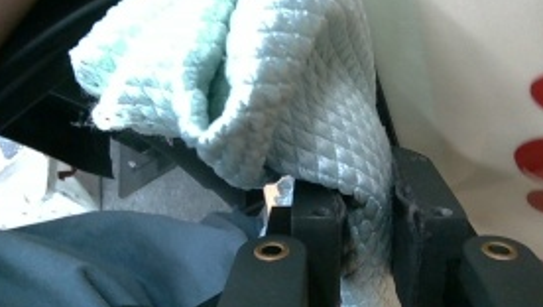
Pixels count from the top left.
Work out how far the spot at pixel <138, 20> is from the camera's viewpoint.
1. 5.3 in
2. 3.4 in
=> 2
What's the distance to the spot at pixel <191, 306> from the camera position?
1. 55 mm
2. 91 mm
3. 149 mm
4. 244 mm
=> 4
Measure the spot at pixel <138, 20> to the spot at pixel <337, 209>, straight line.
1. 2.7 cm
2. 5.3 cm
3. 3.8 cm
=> 2
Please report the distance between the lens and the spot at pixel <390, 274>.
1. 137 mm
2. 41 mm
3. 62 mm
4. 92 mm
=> 4
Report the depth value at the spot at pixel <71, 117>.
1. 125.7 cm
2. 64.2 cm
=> 1
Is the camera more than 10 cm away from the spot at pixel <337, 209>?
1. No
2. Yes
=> 1
